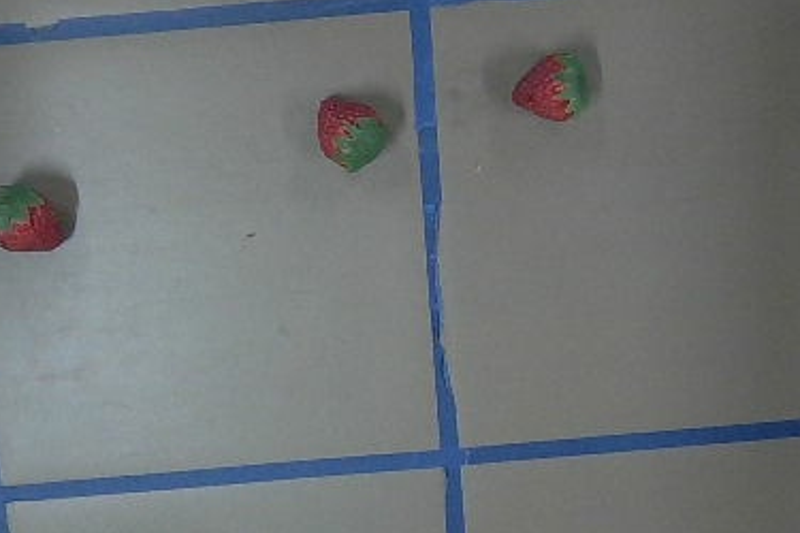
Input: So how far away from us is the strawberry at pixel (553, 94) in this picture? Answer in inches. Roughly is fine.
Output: approximately 18 inches
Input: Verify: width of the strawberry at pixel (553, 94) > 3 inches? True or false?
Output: false
